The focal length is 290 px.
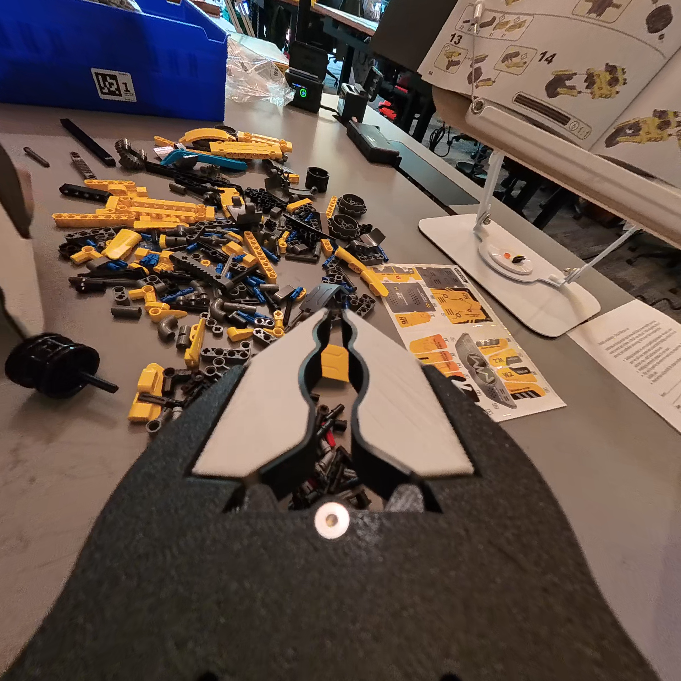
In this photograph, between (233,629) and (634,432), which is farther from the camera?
(634,432)

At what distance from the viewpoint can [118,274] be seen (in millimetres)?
215

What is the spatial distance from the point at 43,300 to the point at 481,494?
27.2 centimetres

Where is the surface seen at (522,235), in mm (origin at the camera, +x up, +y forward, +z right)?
(172, 466, 298)

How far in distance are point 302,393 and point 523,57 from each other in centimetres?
33.7

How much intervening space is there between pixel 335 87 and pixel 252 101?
13.932ft

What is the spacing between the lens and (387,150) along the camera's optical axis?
19.61 inches

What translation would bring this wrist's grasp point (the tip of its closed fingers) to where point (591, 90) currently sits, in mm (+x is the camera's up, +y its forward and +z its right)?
(176, 66, 192)

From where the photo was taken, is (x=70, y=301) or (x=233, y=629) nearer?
(x=233, y=629)

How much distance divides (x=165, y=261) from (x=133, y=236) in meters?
0.034

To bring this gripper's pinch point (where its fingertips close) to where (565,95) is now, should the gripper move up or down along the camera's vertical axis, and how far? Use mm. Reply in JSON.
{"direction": "up", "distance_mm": 179}

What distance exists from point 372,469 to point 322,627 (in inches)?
1.37

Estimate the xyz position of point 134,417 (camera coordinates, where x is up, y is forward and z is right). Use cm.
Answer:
(-4.2, 15.5, -11.2)

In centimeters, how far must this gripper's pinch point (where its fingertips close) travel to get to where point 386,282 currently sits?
16.0

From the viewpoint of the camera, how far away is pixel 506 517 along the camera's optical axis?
0.056 meters

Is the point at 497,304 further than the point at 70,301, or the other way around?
the point at 497,304

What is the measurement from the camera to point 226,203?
0.300 meters

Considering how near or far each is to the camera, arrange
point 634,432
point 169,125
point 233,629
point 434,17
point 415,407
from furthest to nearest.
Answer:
point 169,125 > point 434,17 > point 634,432 > point 415,407 > point 233,629

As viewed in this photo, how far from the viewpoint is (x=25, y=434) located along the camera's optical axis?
145 mm

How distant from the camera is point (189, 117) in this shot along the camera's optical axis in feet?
1.404

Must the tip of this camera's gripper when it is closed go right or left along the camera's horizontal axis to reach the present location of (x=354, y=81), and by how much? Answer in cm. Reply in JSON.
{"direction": "right", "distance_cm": 14.4}

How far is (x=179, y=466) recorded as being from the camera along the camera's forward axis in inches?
2.57

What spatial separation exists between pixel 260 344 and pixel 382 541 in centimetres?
17.7

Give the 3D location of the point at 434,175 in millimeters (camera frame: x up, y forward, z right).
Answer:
(318, 549, 181)

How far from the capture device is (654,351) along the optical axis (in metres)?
0.338

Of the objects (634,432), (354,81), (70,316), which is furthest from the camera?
(354,81)

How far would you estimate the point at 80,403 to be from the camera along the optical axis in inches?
6.28
